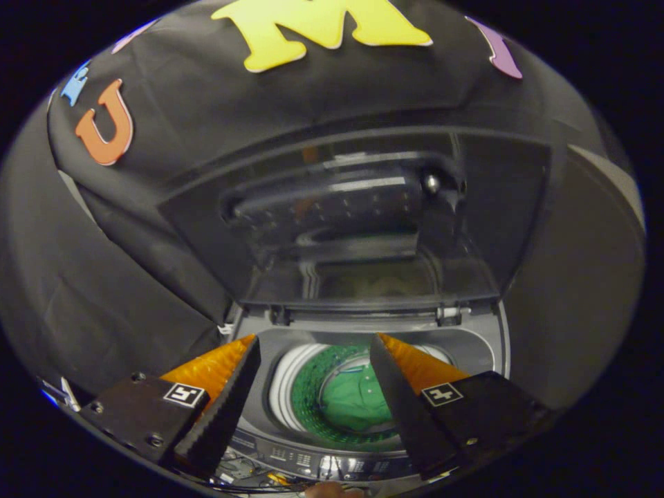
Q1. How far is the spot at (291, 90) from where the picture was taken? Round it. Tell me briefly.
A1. Close to 31 centimeters.

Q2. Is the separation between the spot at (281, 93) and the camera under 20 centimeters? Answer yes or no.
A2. no

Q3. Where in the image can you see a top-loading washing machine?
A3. (478, 346)

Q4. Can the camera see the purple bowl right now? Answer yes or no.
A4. no

